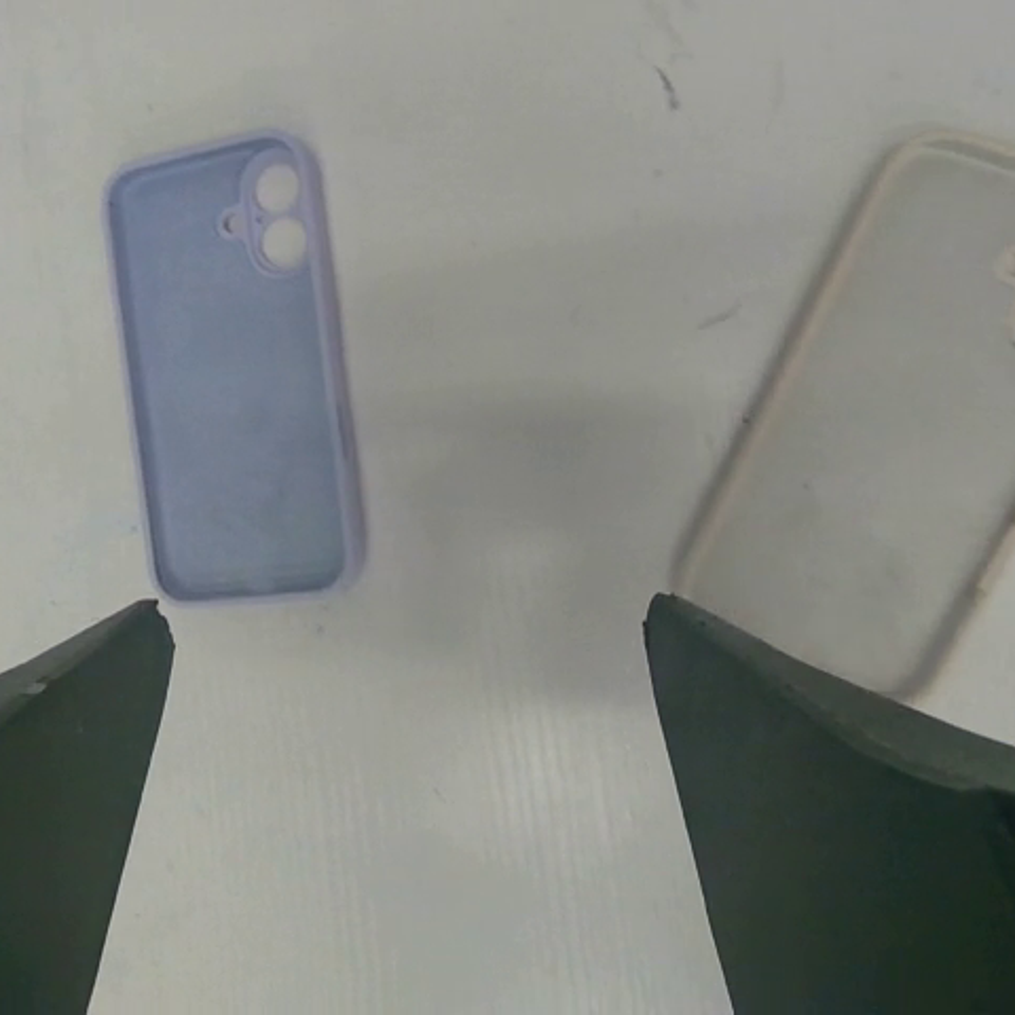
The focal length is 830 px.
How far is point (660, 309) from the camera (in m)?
0.246
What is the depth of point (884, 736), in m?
0.083
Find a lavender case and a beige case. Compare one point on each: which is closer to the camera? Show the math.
Lavender case: at (227, 294), depth: about 27.8 cm
Beige case: at (923, 407), depth: about 22.9 cm
Depths: 22.9 < 27.8
Answer: beige case
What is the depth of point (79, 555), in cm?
30.1
